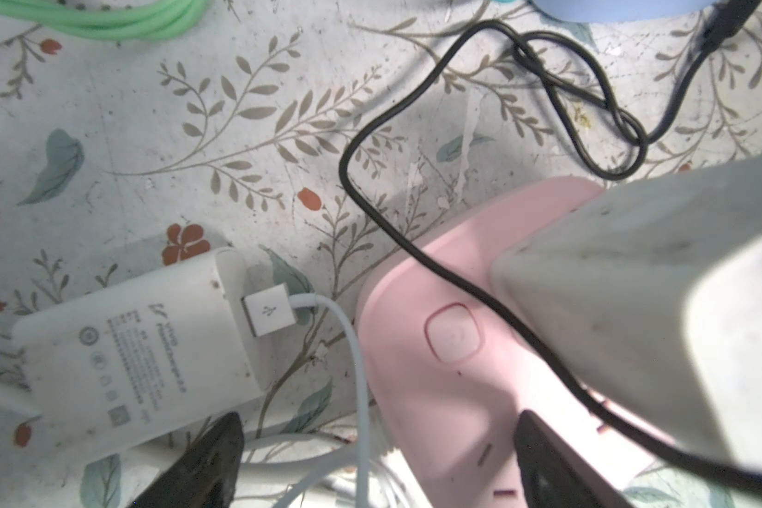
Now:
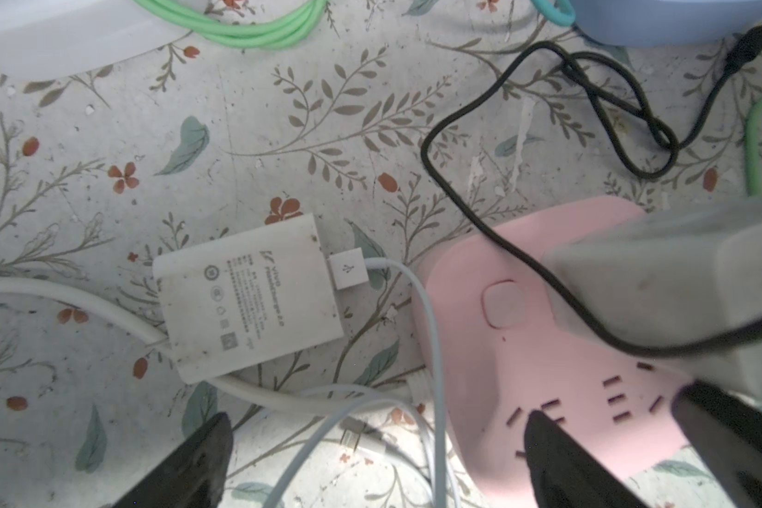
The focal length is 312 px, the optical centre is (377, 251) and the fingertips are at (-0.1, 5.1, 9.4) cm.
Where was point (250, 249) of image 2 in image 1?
[136, 303]
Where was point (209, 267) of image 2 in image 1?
[85, 329]
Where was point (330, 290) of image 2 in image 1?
[241, 345]
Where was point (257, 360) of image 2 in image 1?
[156, 434]
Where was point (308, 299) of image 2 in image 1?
[214, 359]
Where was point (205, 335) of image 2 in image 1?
[88, 412]
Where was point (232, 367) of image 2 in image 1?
[125, 445]
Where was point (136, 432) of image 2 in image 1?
[25, 507]
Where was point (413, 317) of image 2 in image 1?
[347, 354]
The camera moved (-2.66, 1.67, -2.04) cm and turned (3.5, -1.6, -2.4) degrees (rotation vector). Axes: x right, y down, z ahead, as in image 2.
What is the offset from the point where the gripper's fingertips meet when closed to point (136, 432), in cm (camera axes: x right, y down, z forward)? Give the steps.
In image 1: (25, 507)
Lens distortion: small
With the camera's turn undone = (25, 507) rotated by (-3.5, 1.6, 2.4) degrees = (16, 516)
Parallax in x = 16 − 136 = -120 px
Pixels from centre = 16 − 377 = -361 px
Depth = (focal length × move right − pixels from centre × move ahead) / parallax = (312 × (-2.66) − (-361) × (-2.04)) / (-120) = (-829.92 − 736.44) / (-120) = -1566.36 / (-120) = 13.1 cm
Right of the camera ≈ -10.1 cm
Down from the camera ≈ 7.1 cm
Offset = (right, down, depth) − fingertips = (-10.1, 7.1, 13.1) − (-0.1, 5.1, 9.4) = (-10.0, 2.0, 3.7) cm
Is that point where the fingertips would close? no
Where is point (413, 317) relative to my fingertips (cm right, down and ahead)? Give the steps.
In image 1: (347, 354)
Lens distortion: small
With the camera's turn undone = (347, 354) rotated by (-3.5, 1.6, 2.4) degrees = (350, 374)
Parallax in x = 350 − 413 = -63 px
Pixels from centre = 350 − 377 = -27 px
Depth = (focal length × move right − pixels from centre × move ahead) / parallax = (312 × (-2.66) − (-27) × (-2.04)) / (-63) = (-829.92 − 55.08) / (-63) = -885 / (-63) = 14.0 cm
Right of the camera ≈ 1.6 cm
Down from the camera ≈ 2.7 cm
Offset = (right, down, depth) − fingertips = (1.6, 2.7, 14.0) − (-0.1, 5.1, 9.4) = (1.7, -2.4, 4.6) cm
Is that point where the fingertips would close? no
